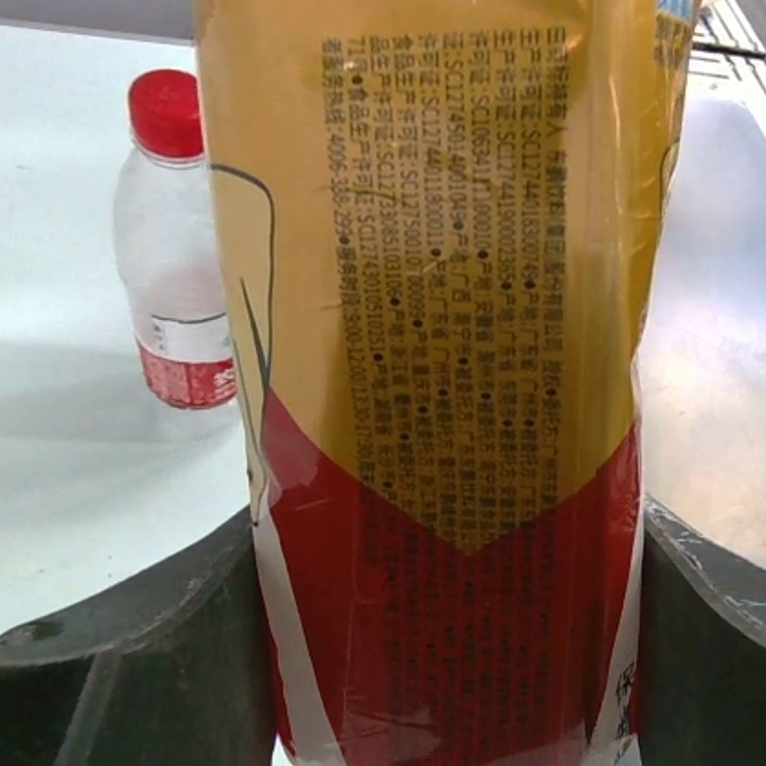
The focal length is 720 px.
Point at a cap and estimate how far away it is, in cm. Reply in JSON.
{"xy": [163, 95], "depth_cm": 26.8}
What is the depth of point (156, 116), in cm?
26.5
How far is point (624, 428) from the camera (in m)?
0.093
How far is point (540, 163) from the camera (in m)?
0.080
